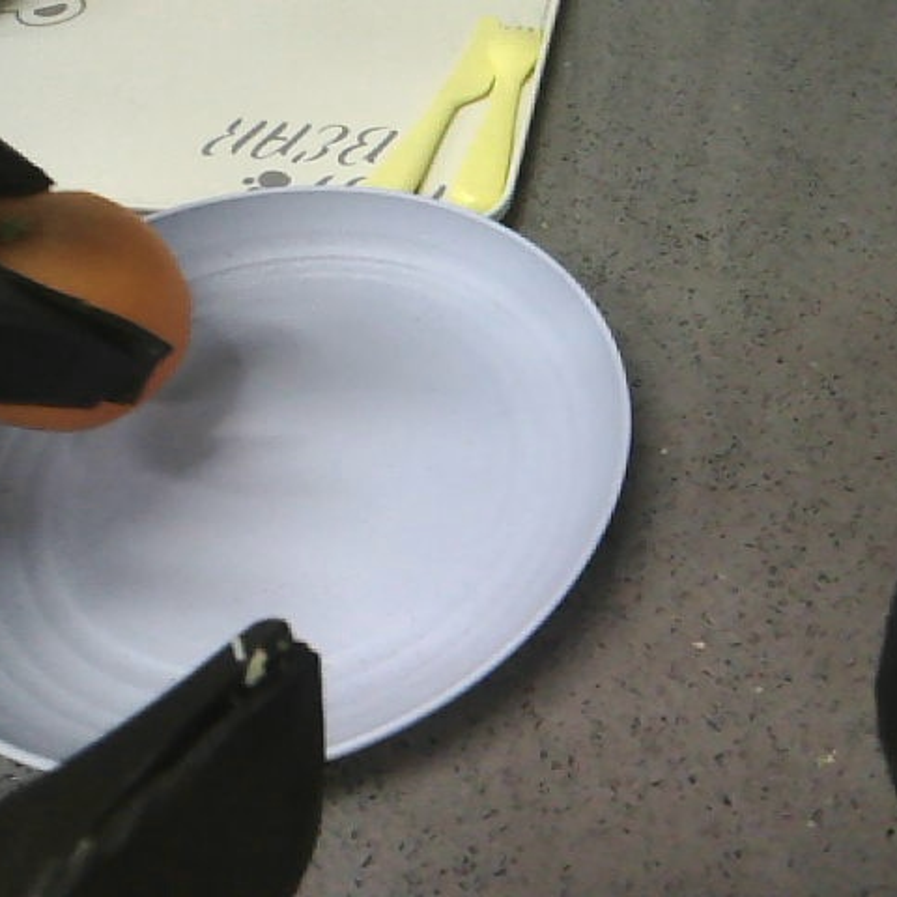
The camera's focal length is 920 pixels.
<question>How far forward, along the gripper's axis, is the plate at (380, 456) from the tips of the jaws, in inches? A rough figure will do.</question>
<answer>Estimated 7 in.</answer>
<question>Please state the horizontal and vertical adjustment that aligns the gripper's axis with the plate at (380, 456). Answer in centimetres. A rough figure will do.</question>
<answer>Move 7 cm left and 5 cm down.</answer>
